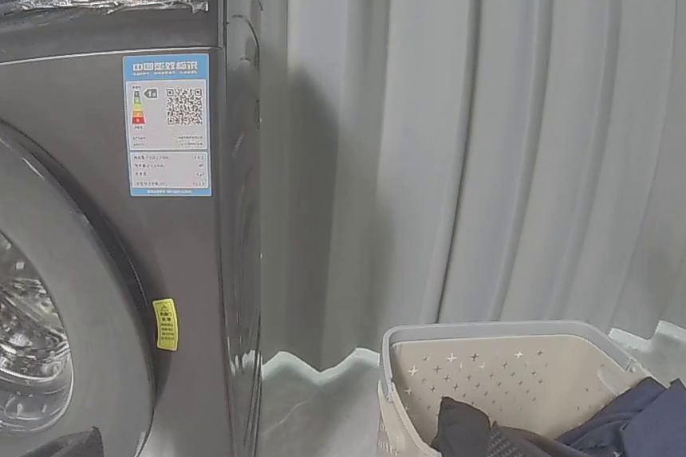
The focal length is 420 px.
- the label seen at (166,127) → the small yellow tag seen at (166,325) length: 17.6cm
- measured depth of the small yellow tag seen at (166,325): 36.3cm
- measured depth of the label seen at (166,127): 30.5cm
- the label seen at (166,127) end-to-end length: 10.9cm
